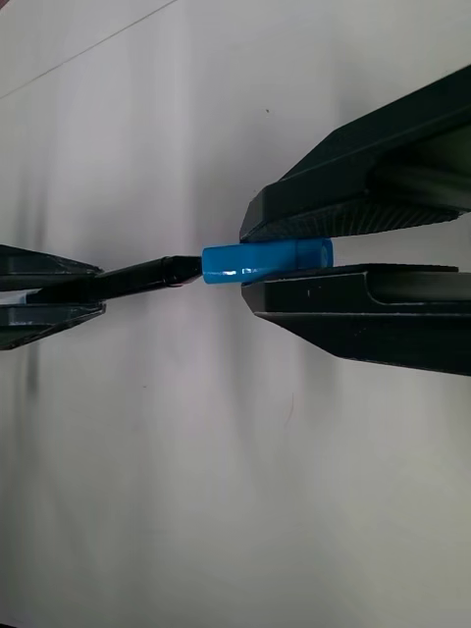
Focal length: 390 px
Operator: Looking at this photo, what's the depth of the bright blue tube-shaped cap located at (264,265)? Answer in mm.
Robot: ~94 millimetres
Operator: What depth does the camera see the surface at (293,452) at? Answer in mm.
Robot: ~172 millimetres
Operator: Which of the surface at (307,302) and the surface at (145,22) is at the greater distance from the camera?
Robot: the surface at (145,22)
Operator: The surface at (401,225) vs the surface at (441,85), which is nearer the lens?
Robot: the surface at (441,85)
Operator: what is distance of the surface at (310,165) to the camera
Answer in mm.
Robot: ~67 millimetres
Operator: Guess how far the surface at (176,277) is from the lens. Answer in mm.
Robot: ~118 millimetres
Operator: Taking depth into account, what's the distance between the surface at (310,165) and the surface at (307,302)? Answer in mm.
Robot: ~24 millimetres
